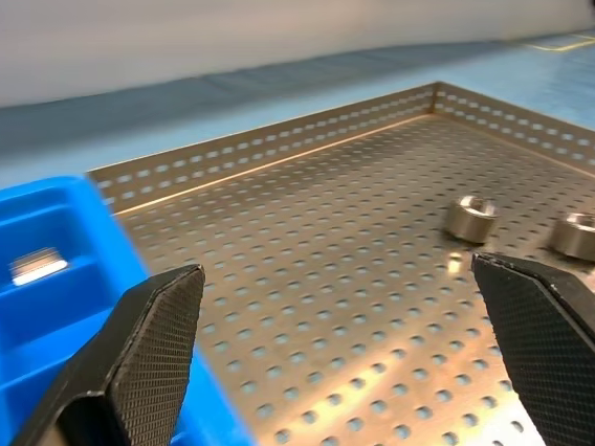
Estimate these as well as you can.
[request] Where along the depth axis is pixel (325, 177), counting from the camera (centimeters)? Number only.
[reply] 38.0
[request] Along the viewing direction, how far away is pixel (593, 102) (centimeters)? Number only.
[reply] 56.3
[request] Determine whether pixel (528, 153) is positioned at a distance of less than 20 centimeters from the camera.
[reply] no
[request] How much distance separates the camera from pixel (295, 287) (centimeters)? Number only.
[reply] 27.0
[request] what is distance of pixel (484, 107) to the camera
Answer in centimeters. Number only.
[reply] 45.6
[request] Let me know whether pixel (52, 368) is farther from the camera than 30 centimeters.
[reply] no
